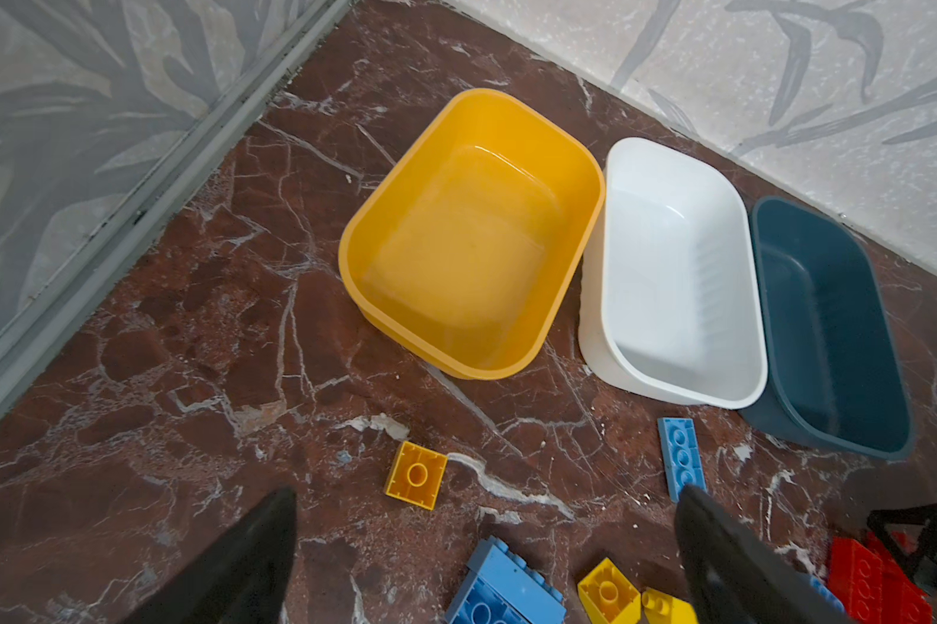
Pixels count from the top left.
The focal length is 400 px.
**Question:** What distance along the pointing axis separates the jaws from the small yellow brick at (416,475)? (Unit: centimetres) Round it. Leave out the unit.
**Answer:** 13

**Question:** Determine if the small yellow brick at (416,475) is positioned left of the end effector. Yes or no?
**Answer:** Yes.

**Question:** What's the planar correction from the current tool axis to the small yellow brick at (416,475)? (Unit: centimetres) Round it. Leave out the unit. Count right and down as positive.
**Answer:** -4, 14

